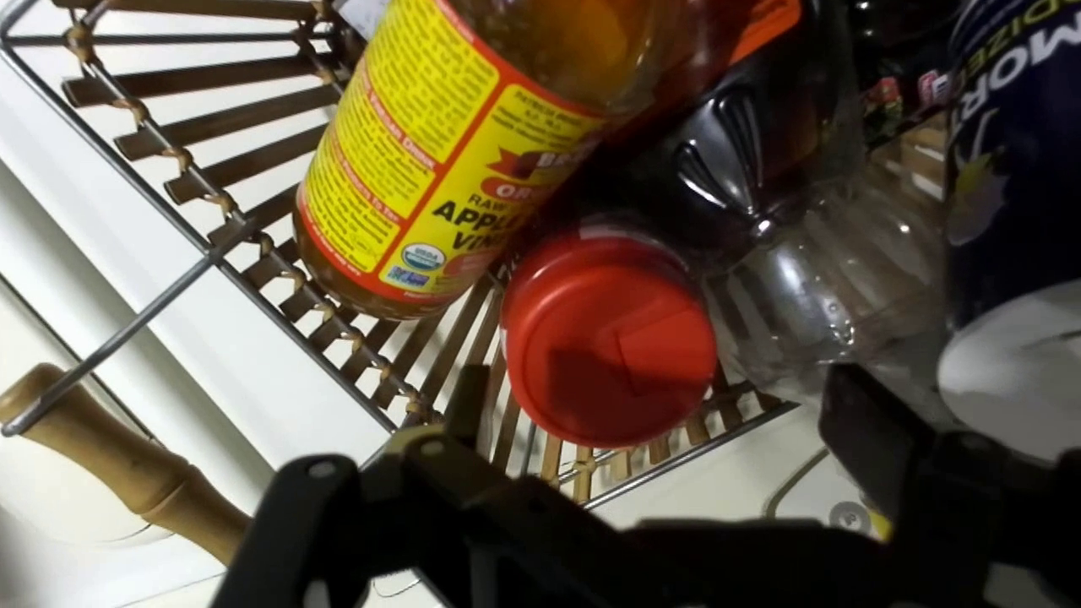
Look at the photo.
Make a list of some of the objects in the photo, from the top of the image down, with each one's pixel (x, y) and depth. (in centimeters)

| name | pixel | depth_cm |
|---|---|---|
| wicker basket | [216, 111] | 21.9 |
| clear plastic bottle | [458, 119] | 15.4 |
| clear plastic bottle | [805, 262] | 21.5 |
| red lid jar | [609, 341] | 18.4 |

